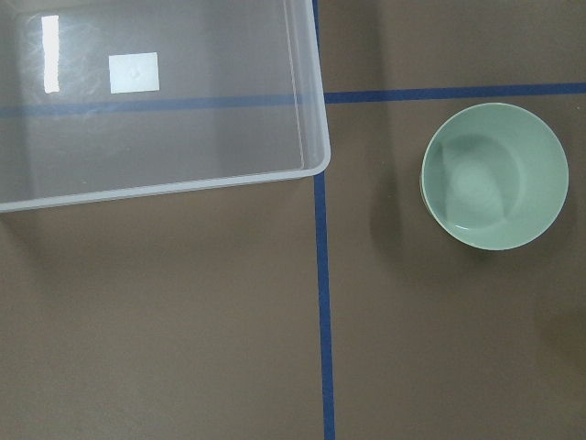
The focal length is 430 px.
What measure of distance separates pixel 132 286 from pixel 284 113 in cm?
21.0

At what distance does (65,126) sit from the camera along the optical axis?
1.271 ft

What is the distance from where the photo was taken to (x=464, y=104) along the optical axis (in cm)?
38.9

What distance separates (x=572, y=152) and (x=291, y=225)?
26.7 cm

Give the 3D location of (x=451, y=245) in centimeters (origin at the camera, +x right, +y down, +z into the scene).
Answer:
(14.5, 2.1, 38.9)

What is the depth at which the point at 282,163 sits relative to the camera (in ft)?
1.272

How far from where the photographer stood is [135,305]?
388 mm

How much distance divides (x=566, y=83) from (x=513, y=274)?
0.181 metres

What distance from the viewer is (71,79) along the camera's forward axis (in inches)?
15.25

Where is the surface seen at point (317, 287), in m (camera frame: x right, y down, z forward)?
(0.022, 0.059, 0.388)

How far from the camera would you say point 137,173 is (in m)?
0.387

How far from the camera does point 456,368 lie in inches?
15.30

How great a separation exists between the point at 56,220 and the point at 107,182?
0.191 feet

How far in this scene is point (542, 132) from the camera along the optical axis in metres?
0.360

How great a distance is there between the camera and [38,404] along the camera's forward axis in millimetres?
389

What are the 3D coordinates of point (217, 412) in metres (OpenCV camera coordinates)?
(-0.069, 0.174, 0.389)

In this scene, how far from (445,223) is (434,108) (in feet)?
0.344

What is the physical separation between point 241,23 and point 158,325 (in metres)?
0.285
